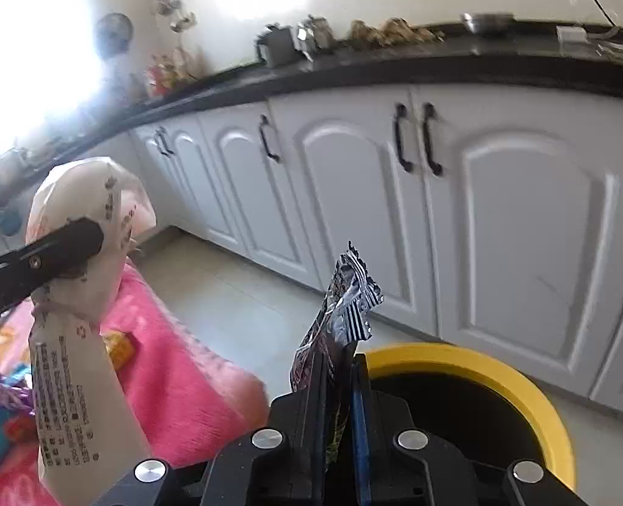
Query: i need the depth for the dark crinkled foil wrapper at (x=342, y=312)
Answer in millimeters.
Result: 110
Query: i need the depth for the yellow-rimmed bin at (x=513, y=379)
Answer in millimeters.
Result: 280
Query: i need the depth for pixel (x=368, y=7)
Answer in millimeters.
Result: 1063
